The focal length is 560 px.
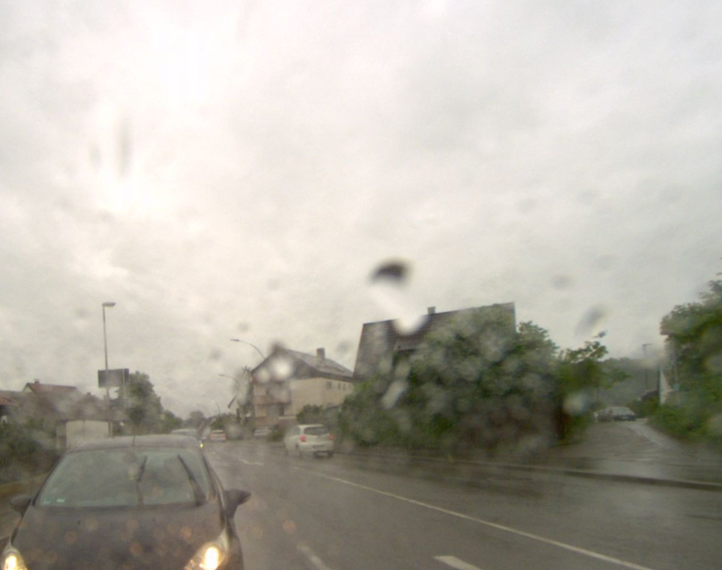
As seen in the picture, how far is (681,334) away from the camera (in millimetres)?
26795

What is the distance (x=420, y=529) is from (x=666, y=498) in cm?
564

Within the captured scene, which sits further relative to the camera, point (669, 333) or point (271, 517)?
point (669, 333)

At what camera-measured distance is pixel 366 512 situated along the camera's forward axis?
979 centimetres

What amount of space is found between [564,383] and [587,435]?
4285mm

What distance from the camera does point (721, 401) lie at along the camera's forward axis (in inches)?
808

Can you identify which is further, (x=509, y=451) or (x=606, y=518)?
(x=509, y=451)

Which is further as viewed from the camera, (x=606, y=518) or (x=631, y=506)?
(x=631, y=506)

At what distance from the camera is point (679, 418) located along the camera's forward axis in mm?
23191

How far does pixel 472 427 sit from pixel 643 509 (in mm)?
12577

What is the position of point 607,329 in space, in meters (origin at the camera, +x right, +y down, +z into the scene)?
(16.12, 3.68, 45.48)

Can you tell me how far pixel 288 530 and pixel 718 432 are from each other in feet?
48.7

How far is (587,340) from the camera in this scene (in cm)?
4507

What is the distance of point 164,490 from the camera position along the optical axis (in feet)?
14.8

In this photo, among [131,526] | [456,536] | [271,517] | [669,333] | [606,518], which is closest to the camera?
[131,526]

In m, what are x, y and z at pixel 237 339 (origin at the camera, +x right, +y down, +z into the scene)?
(-11.68, 4.70, 52.57)

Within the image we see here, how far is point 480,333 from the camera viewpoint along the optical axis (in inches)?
899

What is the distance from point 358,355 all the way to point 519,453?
848 inches

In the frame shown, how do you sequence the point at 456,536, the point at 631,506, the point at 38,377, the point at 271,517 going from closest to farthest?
the point at 456,536, the point at 271,517, the point at 631,506, the point at 38,377

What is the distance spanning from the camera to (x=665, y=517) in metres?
9.78

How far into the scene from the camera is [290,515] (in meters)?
9.20

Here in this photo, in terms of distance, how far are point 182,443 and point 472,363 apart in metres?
11.6

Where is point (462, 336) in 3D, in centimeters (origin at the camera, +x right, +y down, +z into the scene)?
(351, 205, 2296)
